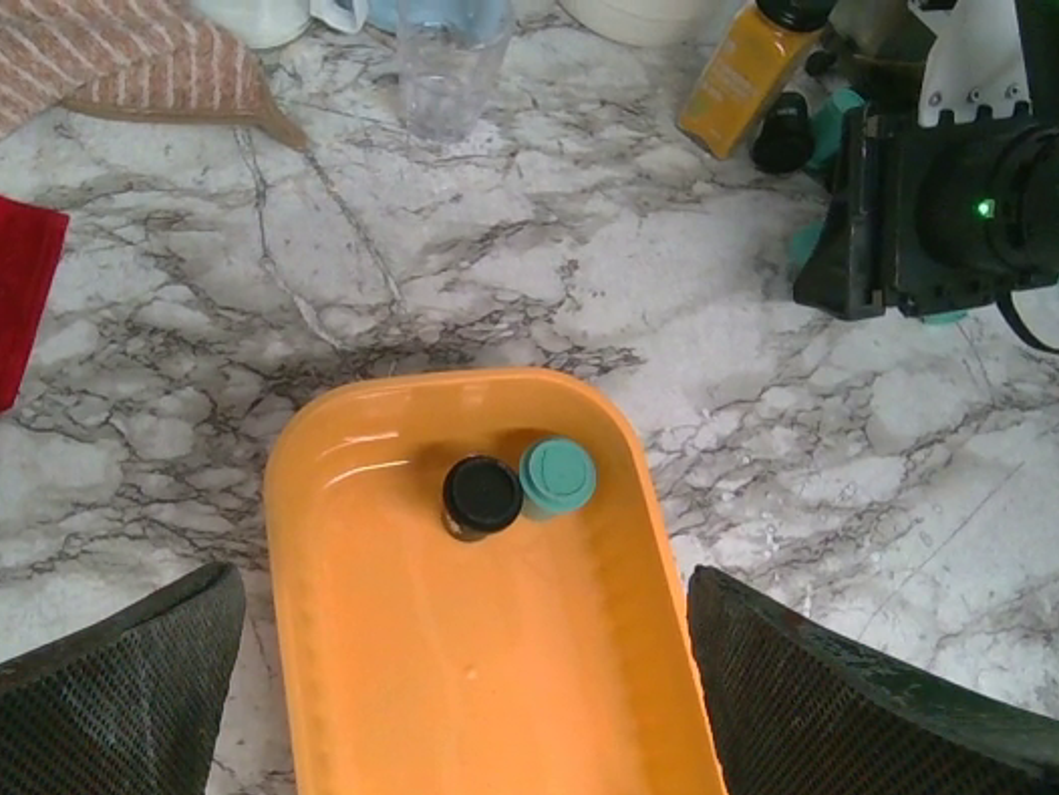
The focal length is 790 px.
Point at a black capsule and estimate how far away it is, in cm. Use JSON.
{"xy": [480, 494], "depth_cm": 34.8}
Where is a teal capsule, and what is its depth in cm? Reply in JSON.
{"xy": [560, 480], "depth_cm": 35.8}
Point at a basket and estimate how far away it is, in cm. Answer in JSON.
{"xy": [472, 785], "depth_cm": 34.7}
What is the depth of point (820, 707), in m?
0.09
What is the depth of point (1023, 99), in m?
0.35
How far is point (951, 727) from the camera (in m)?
0.07
